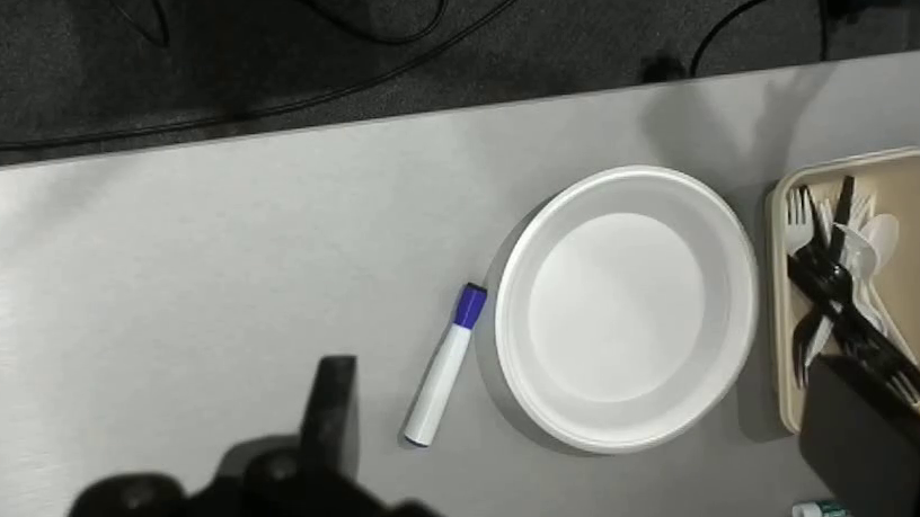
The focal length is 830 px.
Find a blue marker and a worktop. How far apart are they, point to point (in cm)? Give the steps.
Blue marker: at (447, 366), depth ~ 62.8 cm
Worktop: at (200, 297), depth ~ 58.0 cm
Offset in the image plane ~ 18.3 cm
Depth offset = 62.8 - 58.0 = 4.8 cm
Straight-line distance = sqrt(offset in the image plane**2 + depth offset**2) = sqrt(18.3**2 + 4.8**2) = 18.9 cm
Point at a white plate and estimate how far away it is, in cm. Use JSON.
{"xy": [624, 308], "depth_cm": 66.4}
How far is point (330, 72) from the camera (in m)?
1.29
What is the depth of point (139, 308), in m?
0.57
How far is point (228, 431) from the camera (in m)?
0.60
